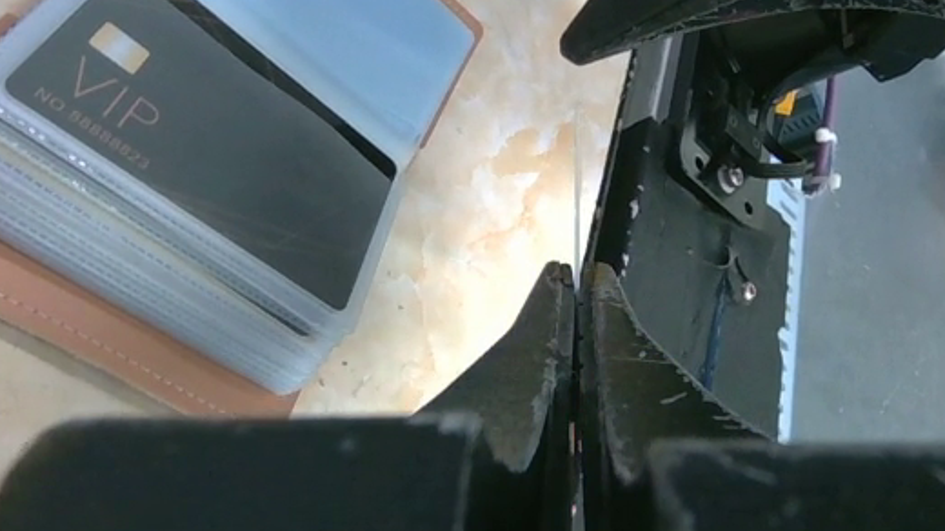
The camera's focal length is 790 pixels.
Roughly how long would you say the black card at (144, 79) is? I need it in millimetres. A rough figure will do. Return JSON. Answer: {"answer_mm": 83}
Depth reading at the black card at (144, 79)? I need it in millimetres. A rough figure will do. Return JSON. Answer: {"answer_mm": 175}
